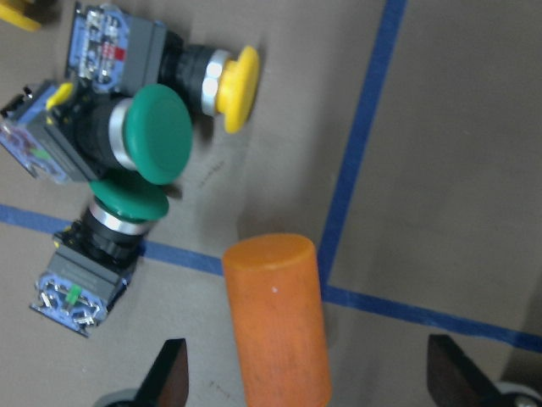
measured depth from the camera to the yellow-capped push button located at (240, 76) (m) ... 0.167
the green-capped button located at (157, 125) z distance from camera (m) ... 0.153
